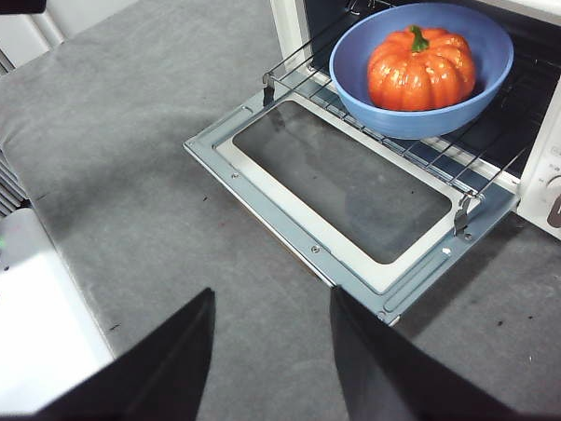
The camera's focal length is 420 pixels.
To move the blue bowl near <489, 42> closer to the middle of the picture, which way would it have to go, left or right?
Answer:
Left
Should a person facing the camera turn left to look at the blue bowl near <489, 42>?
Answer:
Yes
